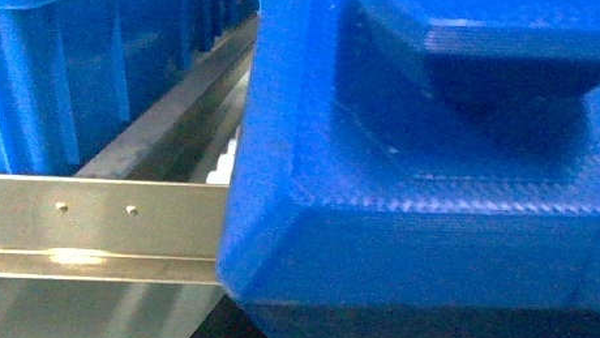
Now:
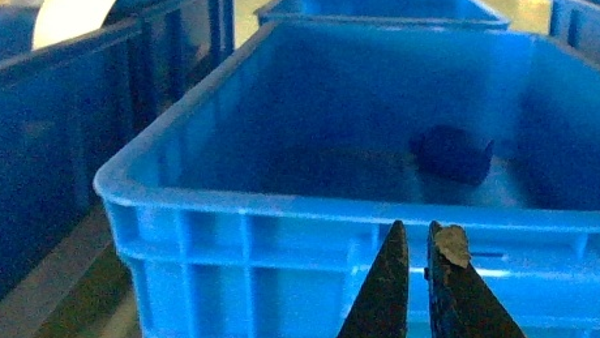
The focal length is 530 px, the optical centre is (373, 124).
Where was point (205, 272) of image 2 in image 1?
hidden
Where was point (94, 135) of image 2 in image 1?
[191, 24]
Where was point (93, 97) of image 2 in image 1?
out of view
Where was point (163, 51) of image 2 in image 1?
out of view
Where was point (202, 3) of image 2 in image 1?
out of view
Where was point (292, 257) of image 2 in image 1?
hidden
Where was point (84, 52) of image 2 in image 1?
out of view
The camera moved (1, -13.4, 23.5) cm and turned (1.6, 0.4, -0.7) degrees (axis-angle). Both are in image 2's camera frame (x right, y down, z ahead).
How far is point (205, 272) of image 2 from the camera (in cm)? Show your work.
In image 1: hidden, so can't triangulate
Depth by eye ≈ 22.4 cm
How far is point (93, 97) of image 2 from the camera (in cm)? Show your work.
In image 1: out of view, so can't triangulate
Depth by eye ≈ 50.0 cm
